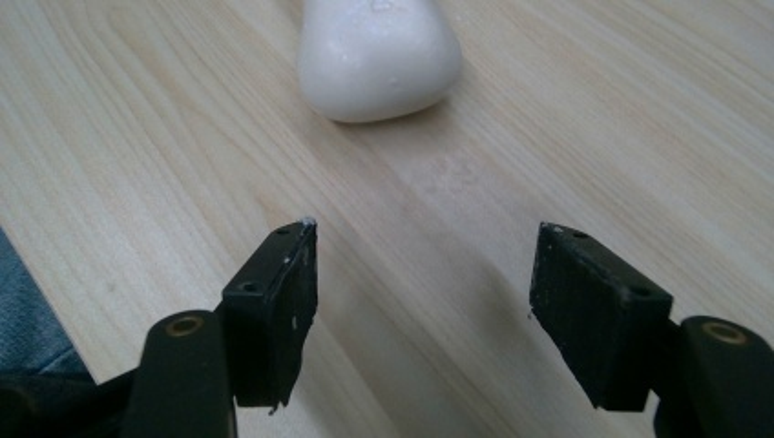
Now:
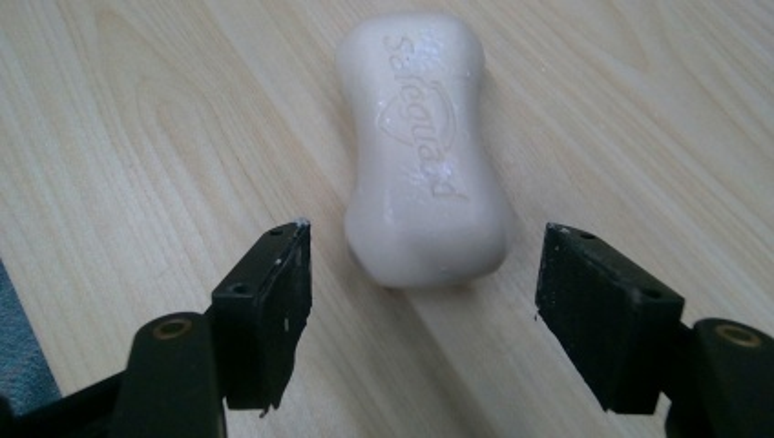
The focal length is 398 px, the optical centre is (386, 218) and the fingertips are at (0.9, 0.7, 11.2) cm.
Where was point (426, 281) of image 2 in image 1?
[380, 101]
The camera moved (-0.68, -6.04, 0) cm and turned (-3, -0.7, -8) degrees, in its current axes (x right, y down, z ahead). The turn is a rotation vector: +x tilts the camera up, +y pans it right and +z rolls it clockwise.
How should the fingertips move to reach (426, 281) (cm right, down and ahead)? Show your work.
Match in image 1: (380, 101)
Lens distortion: small
With the camera's turn undone = (380, 101) rotated by (3, 0.7, 8) degrees = (403, 79)
Shift in y = 79 - 281 = -202 px
Pixels from centre = 79 - 218 = -139 px
Depth = (focal length × move down - pixels from centre × move ahead) / shift = (398 × (-6.04) - (-139) × 0) / (-202) = (-2403.92 - 0) / (-202) = -2403.92 / (-202) = 11.9 cm
Right of the camera = (x - centre x) × depth / focal length = (426 - 386) × 11.9 / 398 = 1.2 cm
Down from the camera = (y - centre y) × depth / focal length = (281 - 218) × 11.9 / 398 = 1.9 cm
Offset = (right, down, depth) - fingertips = (1.2, 1.9, 11.9) - (0.9, 0.7, 11.2) = (0.3, 1.2, 0.7) cm
Between the fingers? maybe
